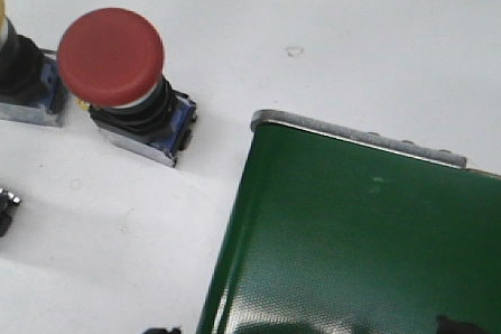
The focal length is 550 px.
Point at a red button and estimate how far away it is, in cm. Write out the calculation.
Location: (110, 54)
Edge pixels: (57, 57), (163, 57)
Span in the image = 163 - 57 = 106 px
Actual span ~ 3.7 cm
Distance = focal length * actual span / span in the image = 550 * 3.7 / 106 = 19.2 cm
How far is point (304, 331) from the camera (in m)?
0.189
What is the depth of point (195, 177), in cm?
27.0
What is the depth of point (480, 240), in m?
0.197
